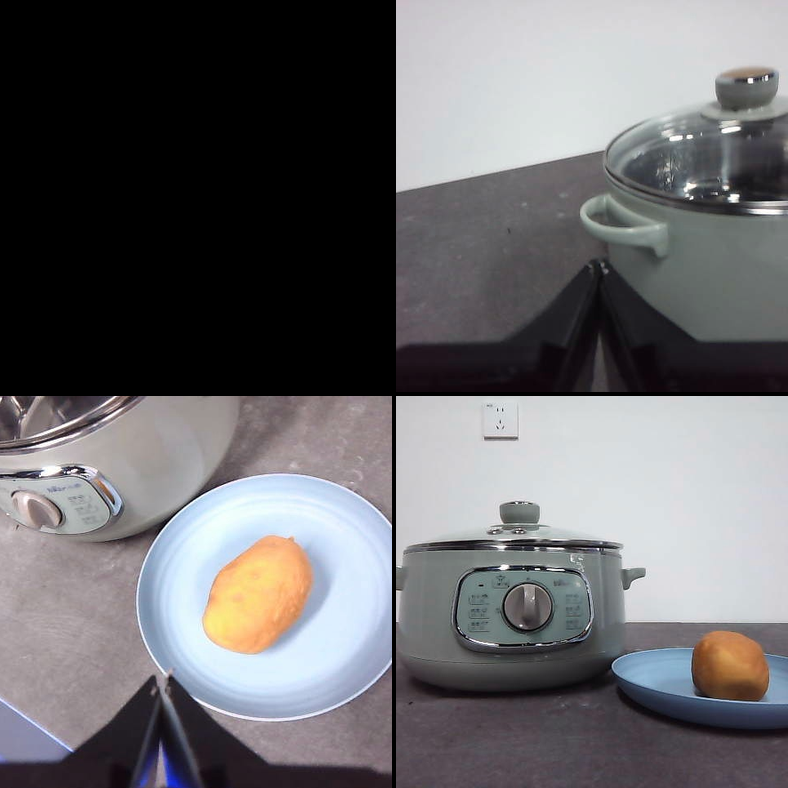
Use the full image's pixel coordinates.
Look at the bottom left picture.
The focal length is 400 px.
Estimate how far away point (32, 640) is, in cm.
37.6
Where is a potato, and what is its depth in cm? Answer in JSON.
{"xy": [260, 593], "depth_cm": 26.6}
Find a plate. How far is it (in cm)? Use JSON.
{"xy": [349, 654], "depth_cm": 28.6}
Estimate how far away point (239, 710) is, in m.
0.284
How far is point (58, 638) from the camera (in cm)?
36.8
